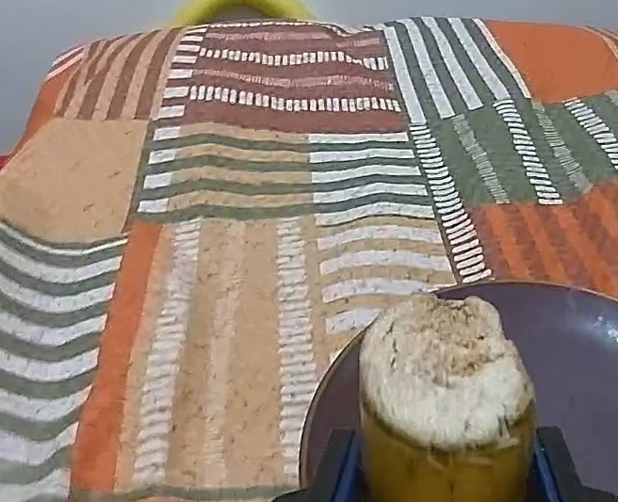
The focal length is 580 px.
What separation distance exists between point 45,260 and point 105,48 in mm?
293

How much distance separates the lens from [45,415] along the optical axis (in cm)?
24.7

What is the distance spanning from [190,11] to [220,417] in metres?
1.14

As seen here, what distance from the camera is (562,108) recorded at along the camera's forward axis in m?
0.43

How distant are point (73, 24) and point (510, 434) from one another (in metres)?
1.37

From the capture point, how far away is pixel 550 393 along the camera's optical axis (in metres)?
0.23

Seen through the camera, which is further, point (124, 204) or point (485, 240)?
point (124, 204)

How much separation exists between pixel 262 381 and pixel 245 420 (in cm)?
2.5

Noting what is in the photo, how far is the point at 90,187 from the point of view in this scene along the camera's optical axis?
385 mm

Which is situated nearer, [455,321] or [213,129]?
[455,321]

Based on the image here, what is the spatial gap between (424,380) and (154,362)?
199mm

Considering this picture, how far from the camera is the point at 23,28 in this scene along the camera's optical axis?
1177 mm

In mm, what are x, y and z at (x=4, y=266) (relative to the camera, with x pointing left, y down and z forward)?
(182, 5, 308)

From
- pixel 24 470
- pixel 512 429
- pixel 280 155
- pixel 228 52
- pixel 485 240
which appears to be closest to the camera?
pixel 512 429

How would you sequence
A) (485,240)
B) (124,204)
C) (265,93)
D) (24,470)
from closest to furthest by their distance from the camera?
(24,470) → (485,240) → (124,204) → (265,93)

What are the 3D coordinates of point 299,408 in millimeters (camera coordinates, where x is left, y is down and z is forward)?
(6, 67, 245)

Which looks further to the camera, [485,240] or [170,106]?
[170,106]

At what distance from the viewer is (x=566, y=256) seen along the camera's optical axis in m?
0.31

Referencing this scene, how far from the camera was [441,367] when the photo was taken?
0.09m

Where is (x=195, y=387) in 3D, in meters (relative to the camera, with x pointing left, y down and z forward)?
(0.053, 0.060, 0.257)

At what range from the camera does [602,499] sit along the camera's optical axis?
0.266 feet

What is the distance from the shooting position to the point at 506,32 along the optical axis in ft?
1.73

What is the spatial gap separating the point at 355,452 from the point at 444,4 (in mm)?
1313
